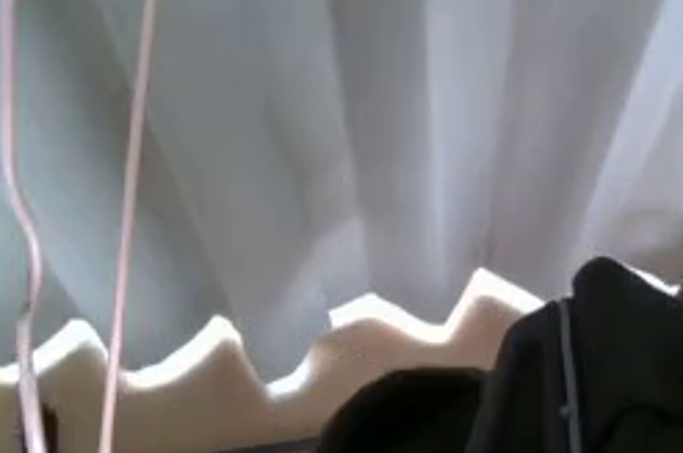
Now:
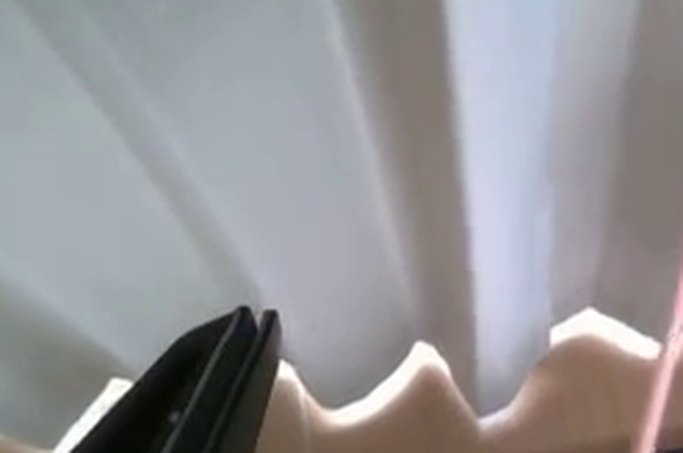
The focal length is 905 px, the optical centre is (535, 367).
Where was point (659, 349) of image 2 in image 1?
[437, 334]
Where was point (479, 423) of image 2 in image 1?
[269, 390]
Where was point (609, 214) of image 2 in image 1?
[362, 202]
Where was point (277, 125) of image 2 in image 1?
[33, 98]
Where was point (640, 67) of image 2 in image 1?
[349, 75]
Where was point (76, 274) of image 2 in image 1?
out of view
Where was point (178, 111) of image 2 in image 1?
out of view
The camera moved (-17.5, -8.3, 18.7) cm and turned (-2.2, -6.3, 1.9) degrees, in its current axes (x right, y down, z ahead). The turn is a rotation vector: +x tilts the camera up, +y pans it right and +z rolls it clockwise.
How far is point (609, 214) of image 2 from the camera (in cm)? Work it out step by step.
Same point in image 1: (362, 202)
Lens distortion: small
With the camera's turn undone = (362, 202) rotated by (2.2, 6.3, -1.9) degrees = (457, 173)
Parallax in x = 457 - 609 = -152 px
Pixels from centre = 457 - 535 = -78 px
Depth = (focal length * move right - pixels from centre * move ahead) / parallax = (905 * (-17.5) - (-78) * 18.7) / (-152) = (-15837.5 - (-1458.6)) / (-152) = -14378.9 / (-152) = 94.6 cm
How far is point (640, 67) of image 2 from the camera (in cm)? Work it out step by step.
Same point in image 1: (349, 75)
Lens distortion: small
With the camera's turn undone = (349, 75) rotated by (2.2, 6.3, -1.9) degrees = (439, 46)
Parallax in x = 439 - 640 = -201 px
Pixels from centre = 439 - 535 = -96 px
Depth = (focal length * move right - pixels from centre * move ahead) / parallax = (905 * (-17.5) - (-96) * 18.7) / (-201) = (-15837.5 - (-1795.2)) / (-201) = -14042.3 / (-201) = 69.9 cm
